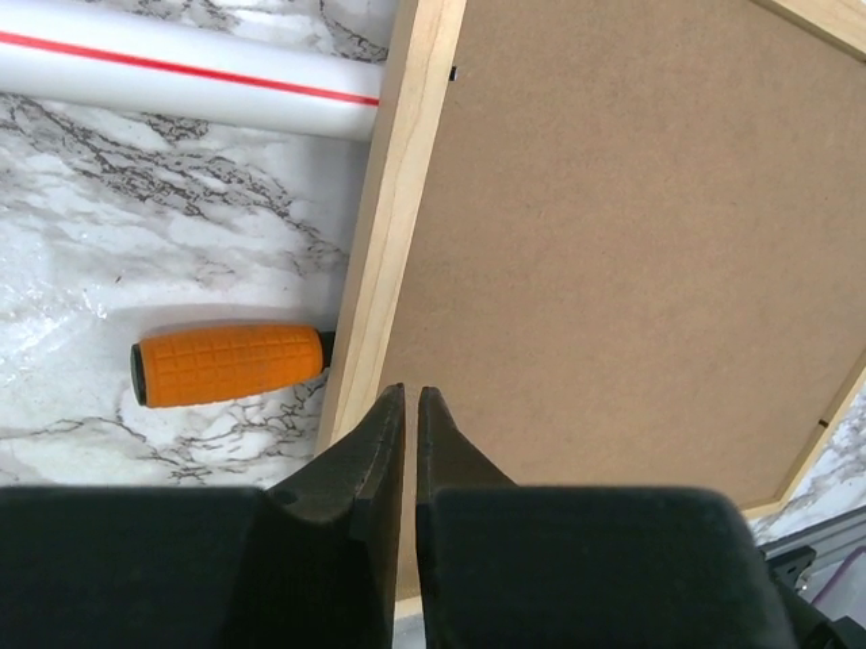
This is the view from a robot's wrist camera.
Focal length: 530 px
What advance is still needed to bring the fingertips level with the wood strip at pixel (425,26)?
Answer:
87 millimeters
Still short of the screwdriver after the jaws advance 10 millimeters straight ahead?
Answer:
yep
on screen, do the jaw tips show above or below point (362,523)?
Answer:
above
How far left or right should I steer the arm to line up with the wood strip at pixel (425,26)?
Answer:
3 millimeters to the right
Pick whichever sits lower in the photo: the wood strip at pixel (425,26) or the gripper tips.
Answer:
the gripper tips
